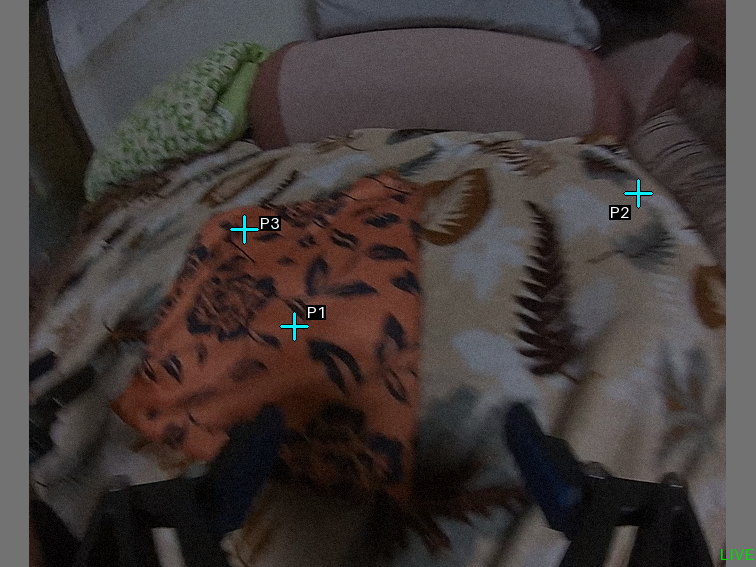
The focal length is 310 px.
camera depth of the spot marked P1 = 23.8 centimeters
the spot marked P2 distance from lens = 34.3 centimeters
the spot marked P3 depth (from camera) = 32.2 centimeters
